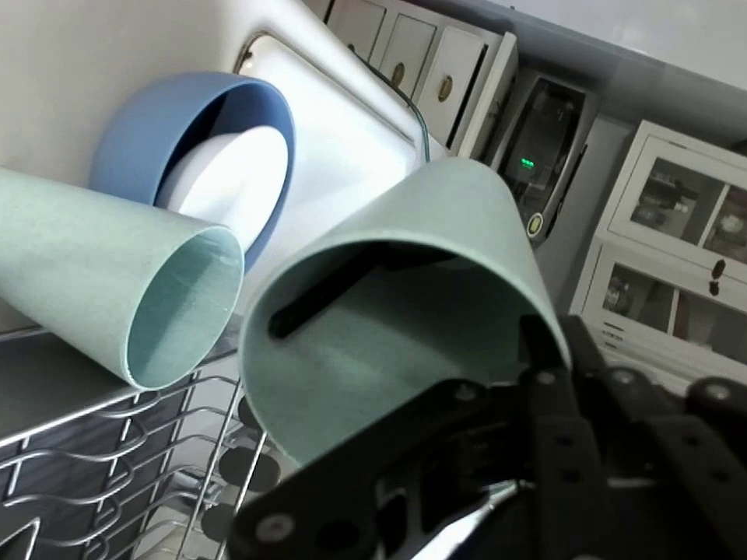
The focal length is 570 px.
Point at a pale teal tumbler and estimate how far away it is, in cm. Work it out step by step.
Location: (114, 269)
Opposite edges: (64, 339), (104, 194)
Apparent span = sqrt((104 - 64)^2 + (339 - 194)^2) = 150 px
Physical span: about 7.3 cm
Distance = focal length * physical span / apparent span = 570 * 7.3 / 150 = 27.7 cm
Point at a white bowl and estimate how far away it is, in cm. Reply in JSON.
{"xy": [222, 187], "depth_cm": 40.5}
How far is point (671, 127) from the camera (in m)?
1.79
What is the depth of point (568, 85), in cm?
164.5
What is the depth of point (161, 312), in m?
0.32
